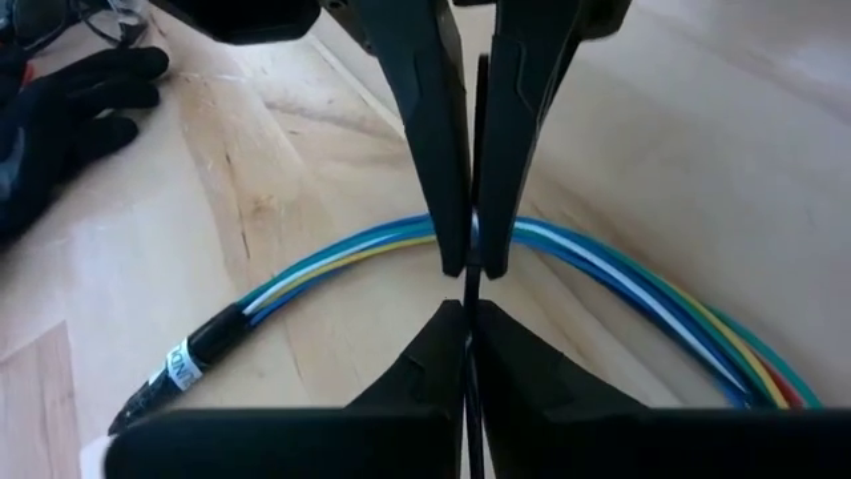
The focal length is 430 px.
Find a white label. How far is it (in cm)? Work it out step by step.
Location: (184, 373)
Edges: (174, 348), (190, 386)
Size in pixels = √((190 − 174)² + (386 − 348)²) = 41 px
Physical size ≈ 1.7 cm
Depth = focal length × physical size ÷ size in pixels = 430 × 1.7 ÷ 41 = 17.8 cm
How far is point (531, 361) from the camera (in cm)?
7.1
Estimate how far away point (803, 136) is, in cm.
16.3
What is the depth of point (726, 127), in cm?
17.3
